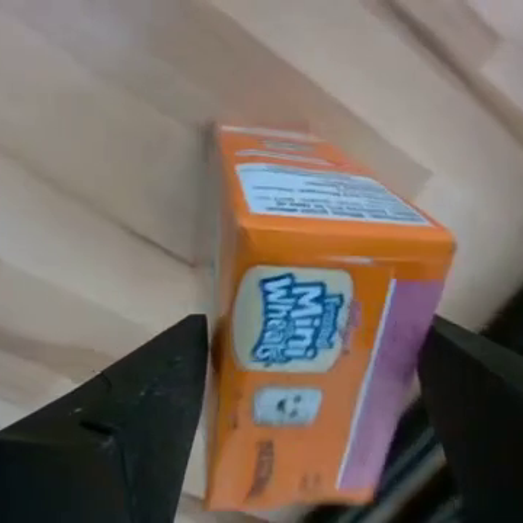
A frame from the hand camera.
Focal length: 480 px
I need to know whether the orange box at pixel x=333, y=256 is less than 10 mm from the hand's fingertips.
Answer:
no
